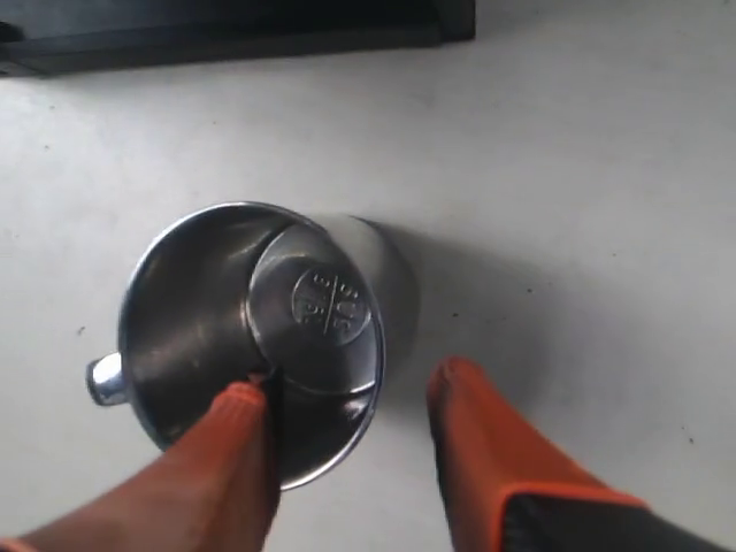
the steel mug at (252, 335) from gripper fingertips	11.4 cm
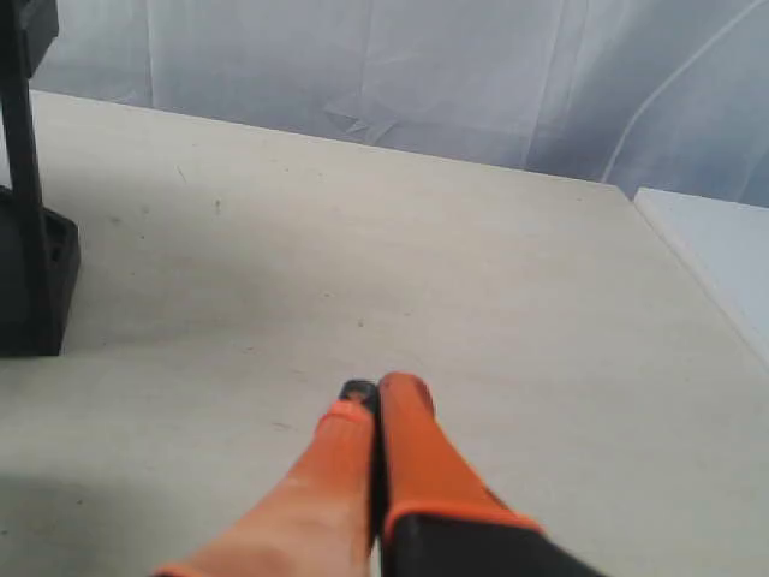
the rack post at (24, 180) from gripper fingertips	24.2 cm
